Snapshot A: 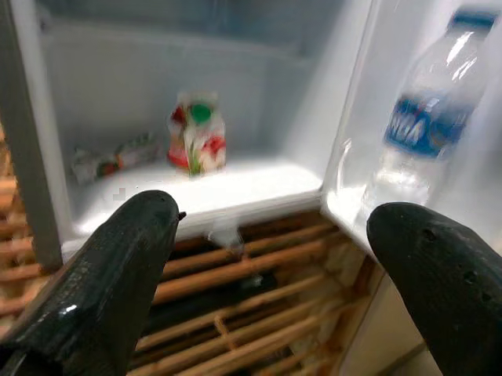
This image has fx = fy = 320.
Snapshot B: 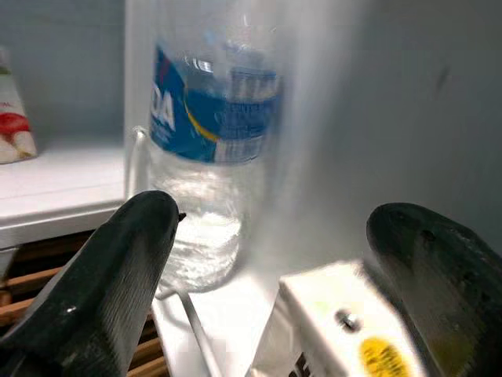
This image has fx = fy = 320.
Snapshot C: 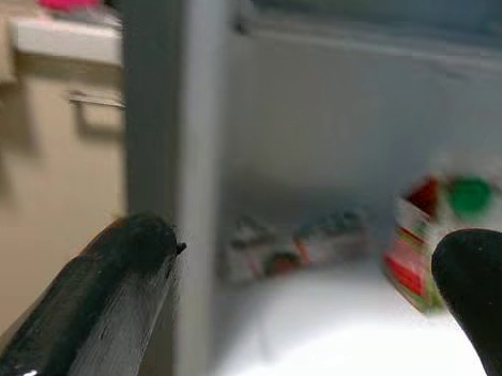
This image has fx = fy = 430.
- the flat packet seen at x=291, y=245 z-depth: 34.5 cm
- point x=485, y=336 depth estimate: 8.1 cm
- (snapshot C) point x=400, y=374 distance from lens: 27.6 cm
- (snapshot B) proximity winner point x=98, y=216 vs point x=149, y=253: point x=149, y=253
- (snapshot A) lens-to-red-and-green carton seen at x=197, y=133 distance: 44.5 cm
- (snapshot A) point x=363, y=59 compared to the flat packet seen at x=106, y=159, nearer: point x=363, y=59
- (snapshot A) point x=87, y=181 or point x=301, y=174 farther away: point x=301, y=174
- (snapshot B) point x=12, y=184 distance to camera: 32.2 cm
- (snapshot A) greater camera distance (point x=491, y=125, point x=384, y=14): point x=384, y=14
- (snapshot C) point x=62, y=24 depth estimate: 55.4 cm
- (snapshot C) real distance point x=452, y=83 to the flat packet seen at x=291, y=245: 18.4 cm
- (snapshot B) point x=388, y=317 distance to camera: 9.6 cm
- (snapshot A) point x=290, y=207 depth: 45.7 cm
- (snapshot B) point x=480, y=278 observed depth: 6.1 cm
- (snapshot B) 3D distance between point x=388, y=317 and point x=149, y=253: 7.4 cm
